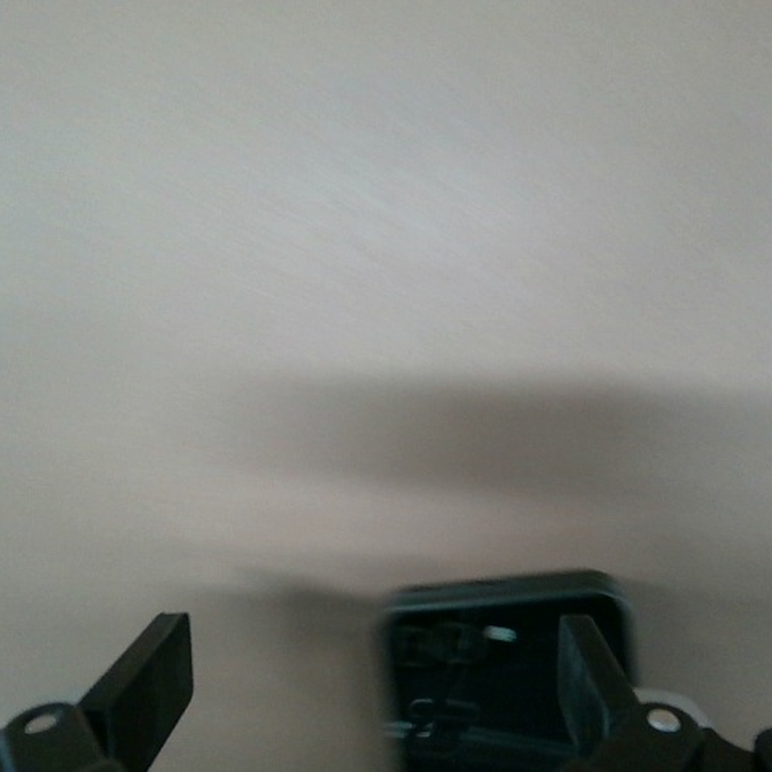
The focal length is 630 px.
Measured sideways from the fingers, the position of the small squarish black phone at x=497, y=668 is 3.4 centimetres to the right.
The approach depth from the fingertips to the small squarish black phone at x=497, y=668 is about 1.3 centimetres.
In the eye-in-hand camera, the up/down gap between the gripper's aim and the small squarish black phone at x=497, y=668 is 1.8 centimetres down.
